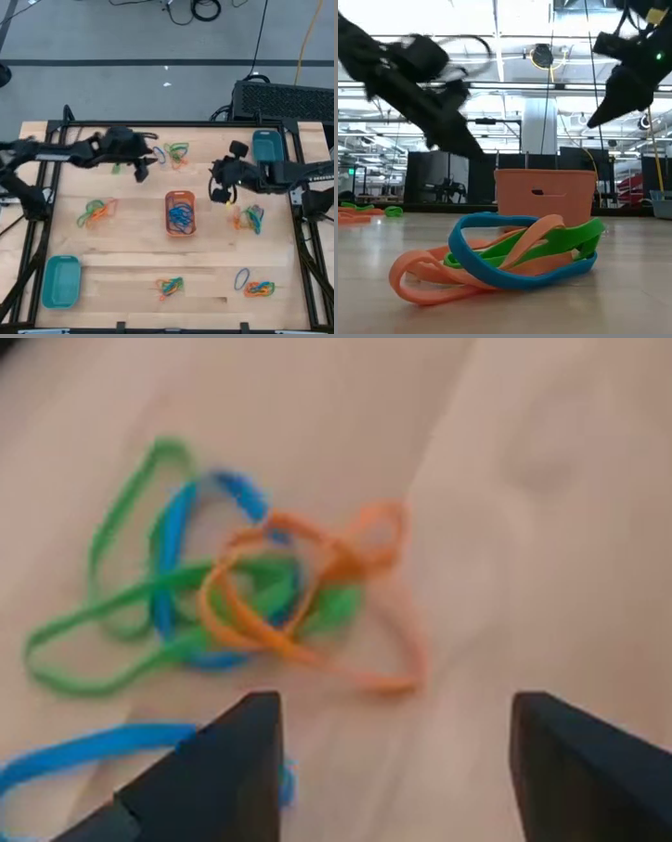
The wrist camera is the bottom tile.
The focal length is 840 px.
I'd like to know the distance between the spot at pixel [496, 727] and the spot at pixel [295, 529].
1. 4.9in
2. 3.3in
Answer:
2
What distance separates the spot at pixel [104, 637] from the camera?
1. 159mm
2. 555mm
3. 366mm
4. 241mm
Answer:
4
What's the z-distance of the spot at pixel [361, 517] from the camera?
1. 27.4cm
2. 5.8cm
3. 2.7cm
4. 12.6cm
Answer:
1
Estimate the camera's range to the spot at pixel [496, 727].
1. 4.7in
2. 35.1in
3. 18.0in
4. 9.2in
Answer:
4
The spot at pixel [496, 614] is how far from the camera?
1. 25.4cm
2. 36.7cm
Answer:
1
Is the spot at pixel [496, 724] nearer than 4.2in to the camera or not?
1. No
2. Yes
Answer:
1
